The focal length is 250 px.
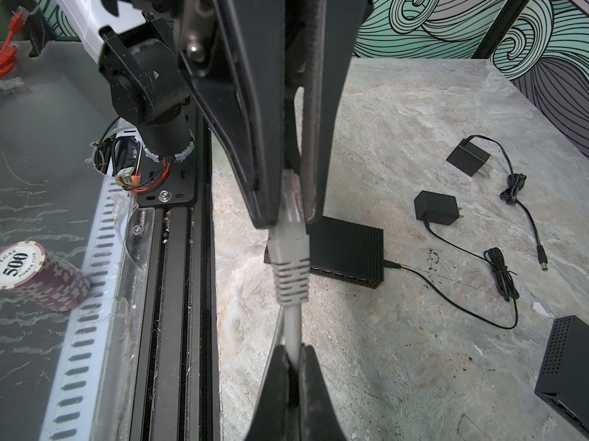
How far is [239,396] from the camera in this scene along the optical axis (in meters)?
0.239

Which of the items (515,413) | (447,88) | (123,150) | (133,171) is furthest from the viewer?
(447,88)

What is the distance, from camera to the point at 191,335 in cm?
26.0

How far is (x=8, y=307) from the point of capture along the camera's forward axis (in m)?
0.250

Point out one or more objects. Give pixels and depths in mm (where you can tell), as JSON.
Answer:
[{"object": "thin cord", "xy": [501, 275]}, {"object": "power adapter", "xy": [436, 208], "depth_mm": 349}, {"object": "switch port", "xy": [338, 272], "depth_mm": 288}]

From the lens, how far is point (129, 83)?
0.242m

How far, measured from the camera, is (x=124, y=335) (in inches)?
9.82

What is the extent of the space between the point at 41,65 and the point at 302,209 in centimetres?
62.2

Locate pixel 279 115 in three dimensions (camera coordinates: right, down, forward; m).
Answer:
(-0.004, -0.028, 0.071)

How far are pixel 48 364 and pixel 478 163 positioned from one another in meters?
0.594

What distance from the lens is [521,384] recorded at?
27.3 cm

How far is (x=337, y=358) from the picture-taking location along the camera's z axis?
0.869 feet

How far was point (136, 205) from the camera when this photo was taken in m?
0.320

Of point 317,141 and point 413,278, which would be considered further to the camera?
point 413,278

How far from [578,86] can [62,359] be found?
0.936 m

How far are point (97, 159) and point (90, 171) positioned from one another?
2.0 cm

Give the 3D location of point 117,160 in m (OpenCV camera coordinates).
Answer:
(-0.253, -0.082, 0.354)

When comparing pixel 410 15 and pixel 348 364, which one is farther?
pixel 410 15
